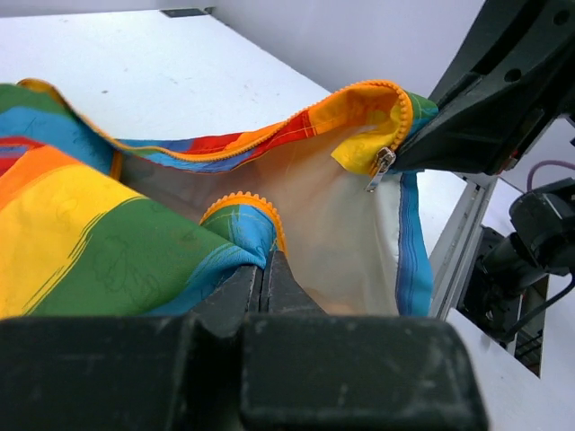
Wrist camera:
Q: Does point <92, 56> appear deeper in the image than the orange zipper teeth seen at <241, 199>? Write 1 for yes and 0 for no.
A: 1
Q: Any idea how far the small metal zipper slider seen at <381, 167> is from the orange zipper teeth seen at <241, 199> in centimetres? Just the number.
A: 9.6
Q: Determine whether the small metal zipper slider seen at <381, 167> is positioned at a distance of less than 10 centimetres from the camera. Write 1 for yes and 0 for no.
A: 0
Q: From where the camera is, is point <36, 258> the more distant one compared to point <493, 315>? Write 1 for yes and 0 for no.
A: 0
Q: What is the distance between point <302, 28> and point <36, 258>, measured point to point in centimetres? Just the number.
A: 73.3
